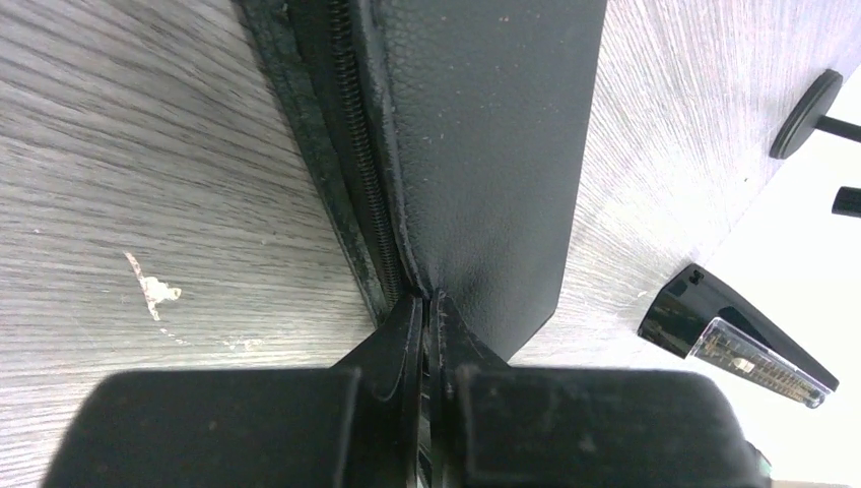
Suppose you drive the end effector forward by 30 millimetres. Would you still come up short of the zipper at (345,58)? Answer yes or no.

No

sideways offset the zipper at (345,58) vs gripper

17 millimetres to the left

